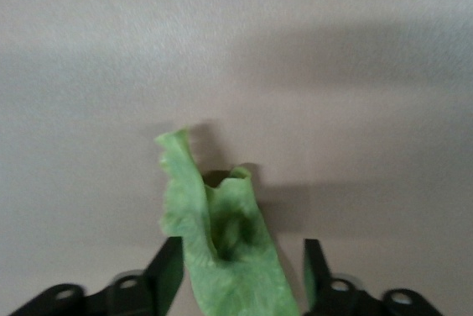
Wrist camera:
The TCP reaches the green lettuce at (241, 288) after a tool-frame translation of 0.003 m to the left, 0.027 m down and 0.023 m forward.
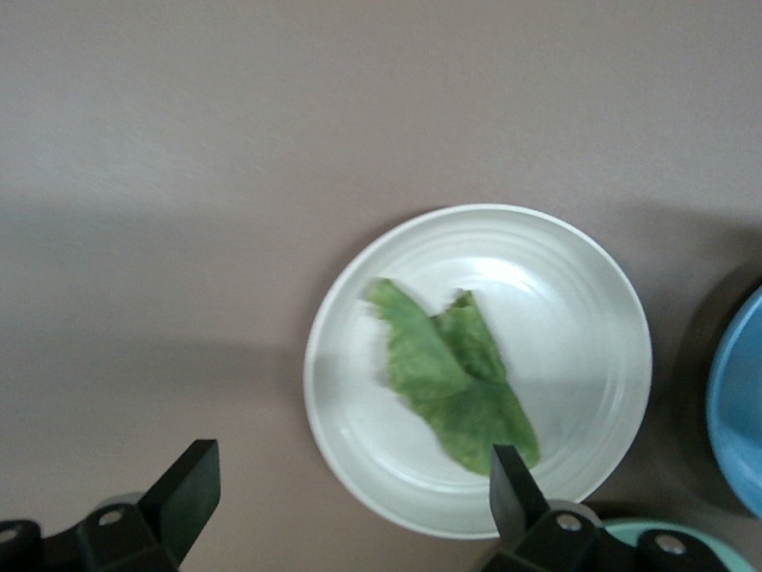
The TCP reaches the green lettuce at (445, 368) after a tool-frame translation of 0.044 m to the right, 0.011 m up and 0.094 m forward.
